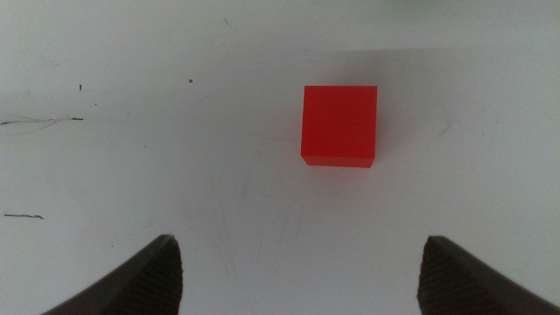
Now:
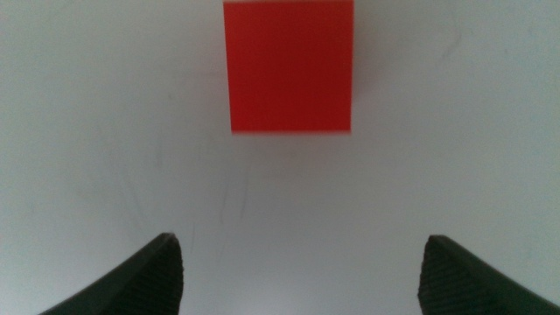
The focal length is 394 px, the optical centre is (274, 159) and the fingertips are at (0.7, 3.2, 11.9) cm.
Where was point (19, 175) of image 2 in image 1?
[149, 199]
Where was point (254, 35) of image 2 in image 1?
[319, 103]
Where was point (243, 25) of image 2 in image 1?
[314, 98]
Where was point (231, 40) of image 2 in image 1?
[306, 105]
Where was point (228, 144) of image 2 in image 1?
[293, 185]
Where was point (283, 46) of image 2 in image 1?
[335, 109]
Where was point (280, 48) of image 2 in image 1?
[333, 110]
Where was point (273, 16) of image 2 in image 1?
[331, 94]
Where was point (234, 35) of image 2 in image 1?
[308, 103]
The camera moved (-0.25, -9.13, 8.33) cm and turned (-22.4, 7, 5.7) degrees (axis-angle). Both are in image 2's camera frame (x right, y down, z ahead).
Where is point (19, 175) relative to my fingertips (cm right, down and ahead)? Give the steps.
Match in image 1: (149, 199)
Lens distortion: small
Without the rotation = (149, 199) rotated by (22.4, -7, -5.7) degrees = (85, 56)
Shift in y = 56 − 175 = -119 px
Pixels from centre = 56 − 159 = -103 px
Depth = (focal length × move down − pixels from centre × move ahead) / shift = (394 × (-9.13) − (-103) × 8.33) / (-119) = (-3597.22 − (-857.99)) / (-119) = -2739.23 / (-119) = 23.0 cm
Right of the camera ≈ -14.7 cm
Down from the camera ≈ 0.9 cm
Offset = (right, down, depth) − fingertips = (-14.7, 0.9, 23.0) − (0.7, 3.2, 11.9) = (-15.4, -2.3, 11.1) cm
Between the fingers? no
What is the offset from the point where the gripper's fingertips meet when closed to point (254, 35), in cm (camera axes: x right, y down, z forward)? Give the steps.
Match in image 1: (319, 103)
Lens distortion: small
Without the rotation = (319, 103) rotated by (22.4, -7, -5.7) degrees = (258, -75)
Shift in y = -75 − 35 = -110 px
Pixels from centre = -75 − 159 = -234 px
Depth = (focal length × move down − pixels from centre × move ahead) / shift = (394 × (-9.13) − (-234) × 8.33) / (-110) = (-3597.22 − (-1949.22)) / (-110) = -1648 / (-110) = 15.0 cm
Right of the camera = (x − centre x) × depth / focal length = (254 − 274) × 15.0 / 394 = -0.8 cm
Down from the camera = (y − centre y) × depth / focal length = (35 − 159) × 15.0 / 394 = -4.7 cm
Offset = (right, down, depth) − fingertips = (-0.8, -4.7, 15.0) − (0.7, 3.2, 11.9) = (-1.5, -7.9, 3.1) cm
Between the fingers? no
